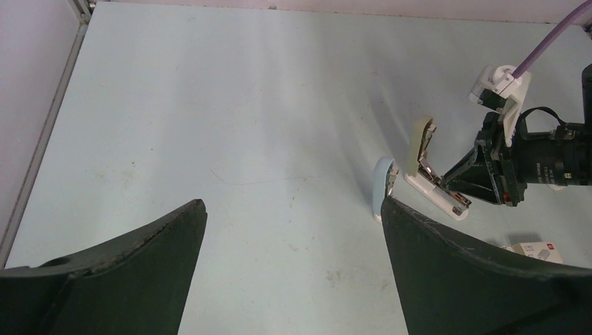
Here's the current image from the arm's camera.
What is the depth value of the surface at (95, 315)?
Options: 6.8 centimeters | 12.7 centimeters
-> 6.8 centimeters
Work out how far the surface at (153, 144) is from the camera's viewpoint.
Options: 44.6 centimeters | 81.2 centimeters
-> 44.6 centimeters
Estimate depth: the surface at (12, 163).
Options: 27.0 centimeters | 42.4 centimeters | 104.2 centimeters | 66.5 centimeters
-> 42.4 centimeters
What's the distance between the surface at (153, 144) and the surface at (12, 163)?
Options: 9.5 centimeters | 19.4 centimeters
-> 19.4 centimeters
What is the distance between the camera and the surface at (5, 231)?
Options: 39.1 centimeters | 18.0 centimeters | 8.3 centimeters
-> 39.1 centimeters
